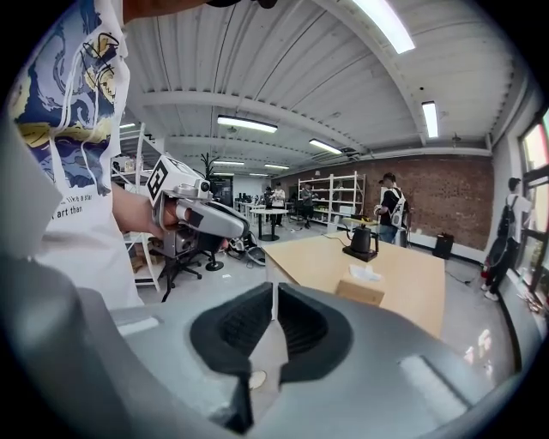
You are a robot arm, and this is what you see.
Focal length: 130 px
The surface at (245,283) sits 1.6 m from the camera.
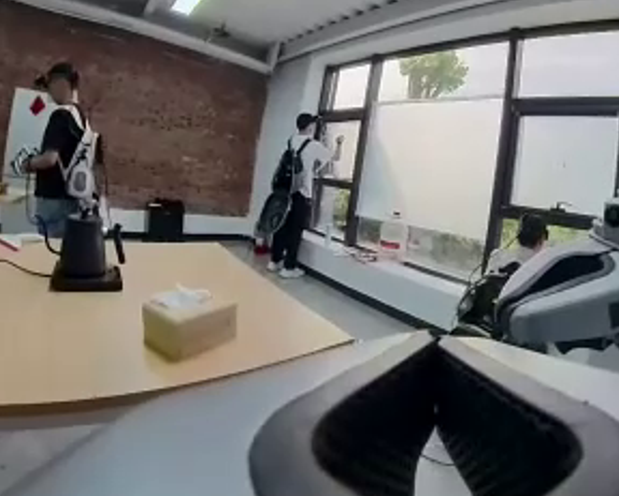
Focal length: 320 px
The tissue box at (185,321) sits 0.7 m from the camera.
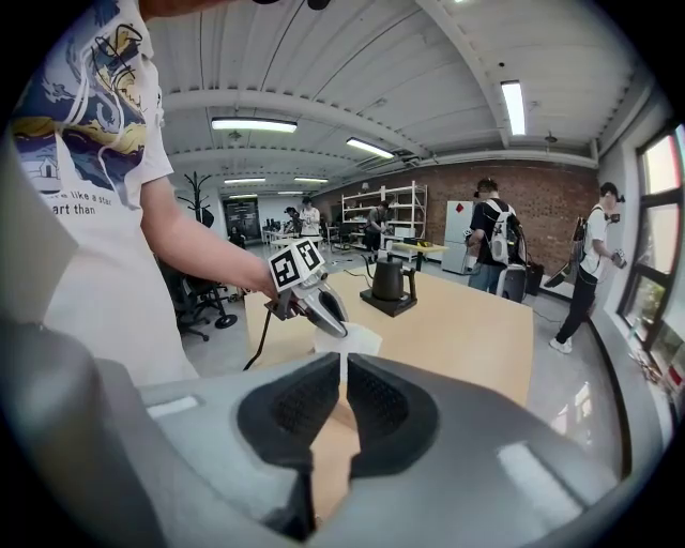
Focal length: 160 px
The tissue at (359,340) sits 0.3 m from the camera.
